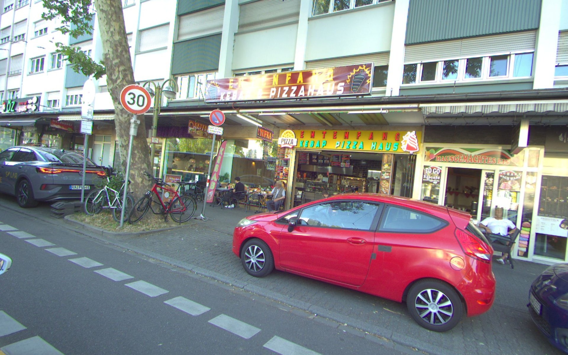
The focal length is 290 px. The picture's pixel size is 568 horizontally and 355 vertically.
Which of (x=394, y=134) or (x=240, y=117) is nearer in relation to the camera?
(x=394, y=134)

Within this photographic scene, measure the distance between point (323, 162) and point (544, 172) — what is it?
807 centimetres

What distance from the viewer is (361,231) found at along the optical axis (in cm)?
449

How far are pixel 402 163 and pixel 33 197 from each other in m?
12.6

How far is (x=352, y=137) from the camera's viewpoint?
980 cm

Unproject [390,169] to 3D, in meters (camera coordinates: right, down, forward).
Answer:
(3.36, -0.50, 9.35)

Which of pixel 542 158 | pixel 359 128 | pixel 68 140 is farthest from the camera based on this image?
pixel 68 140

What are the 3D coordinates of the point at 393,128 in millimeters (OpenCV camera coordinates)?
(3415, -1723, 9249)

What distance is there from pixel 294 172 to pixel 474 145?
5742 mm

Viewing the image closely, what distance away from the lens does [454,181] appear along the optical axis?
12.8 metres

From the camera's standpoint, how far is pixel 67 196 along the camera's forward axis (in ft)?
25.4

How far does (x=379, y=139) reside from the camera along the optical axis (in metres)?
9.36

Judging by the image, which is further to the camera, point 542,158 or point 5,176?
point 5,176

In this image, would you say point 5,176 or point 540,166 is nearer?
point 540,166

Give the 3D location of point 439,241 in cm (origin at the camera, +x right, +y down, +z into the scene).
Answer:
(183, 64, 347)

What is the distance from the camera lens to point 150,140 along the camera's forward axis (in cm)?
968

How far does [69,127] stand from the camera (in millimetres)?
18083

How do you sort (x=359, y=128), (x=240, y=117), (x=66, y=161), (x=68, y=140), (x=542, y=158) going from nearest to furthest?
(x=542, y=158) → (x=66, y=161) → (x=359, y=128) → (x=240, y=117) → (x=68, y=140)

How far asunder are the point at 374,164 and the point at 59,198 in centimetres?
1313

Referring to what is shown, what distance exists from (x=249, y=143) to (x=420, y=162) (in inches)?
304

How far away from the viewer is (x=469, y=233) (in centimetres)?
344

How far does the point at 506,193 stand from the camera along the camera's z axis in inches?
307

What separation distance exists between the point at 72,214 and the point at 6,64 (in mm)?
28438
